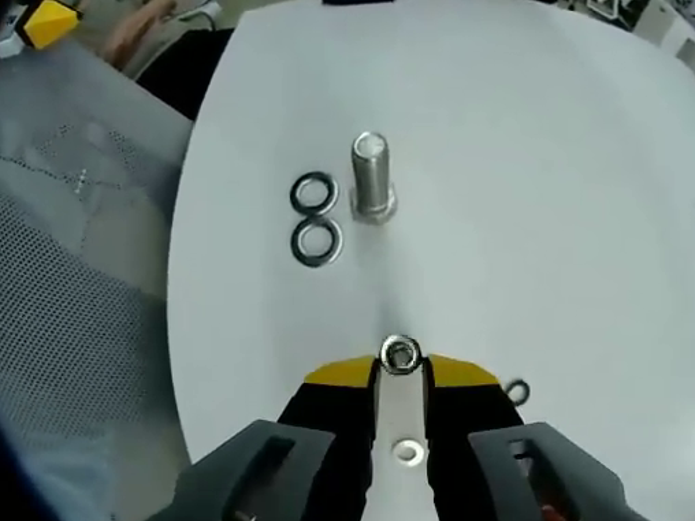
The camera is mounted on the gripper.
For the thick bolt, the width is 0.018 meters.
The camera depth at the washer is 0.123 meters.
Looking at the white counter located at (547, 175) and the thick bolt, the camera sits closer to the thick bolt.
